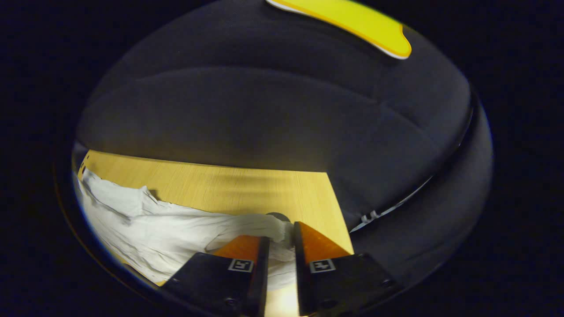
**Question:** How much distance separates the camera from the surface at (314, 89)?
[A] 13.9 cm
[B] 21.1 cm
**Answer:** A

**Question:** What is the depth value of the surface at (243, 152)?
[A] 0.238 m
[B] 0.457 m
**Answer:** A

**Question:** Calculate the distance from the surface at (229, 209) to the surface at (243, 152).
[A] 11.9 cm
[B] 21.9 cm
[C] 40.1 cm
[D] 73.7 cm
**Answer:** A

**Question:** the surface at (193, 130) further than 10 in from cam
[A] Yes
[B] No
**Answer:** B

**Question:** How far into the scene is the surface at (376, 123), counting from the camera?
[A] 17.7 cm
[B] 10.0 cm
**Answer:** A

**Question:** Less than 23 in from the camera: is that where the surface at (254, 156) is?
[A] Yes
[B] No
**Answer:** A

